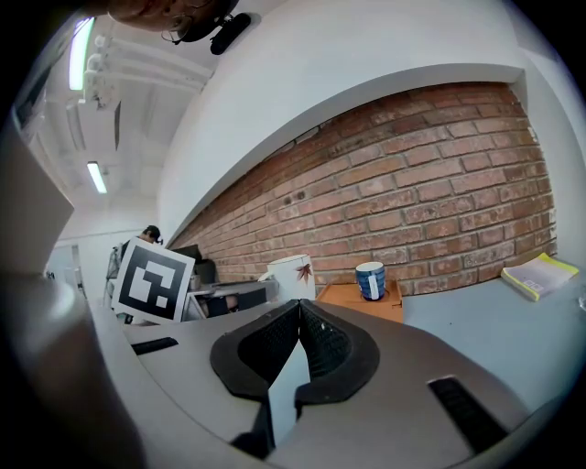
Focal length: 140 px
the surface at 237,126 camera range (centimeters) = 53
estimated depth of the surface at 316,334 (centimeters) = 8
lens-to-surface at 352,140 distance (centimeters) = 42
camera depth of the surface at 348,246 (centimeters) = 47
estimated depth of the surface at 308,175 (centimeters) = 53
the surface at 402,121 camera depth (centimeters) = 31
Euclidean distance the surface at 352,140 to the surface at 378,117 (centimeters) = 13
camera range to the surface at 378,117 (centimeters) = 35
